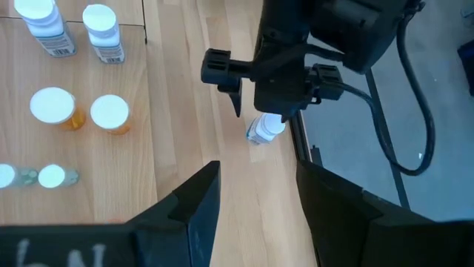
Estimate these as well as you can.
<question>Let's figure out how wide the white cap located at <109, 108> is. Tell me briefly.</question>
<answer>4.5 centimeters wide.</answer>
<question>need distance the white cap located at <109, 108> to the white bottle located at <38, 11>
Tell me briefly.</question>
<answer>Close to 13.9 centimeters.</answer>
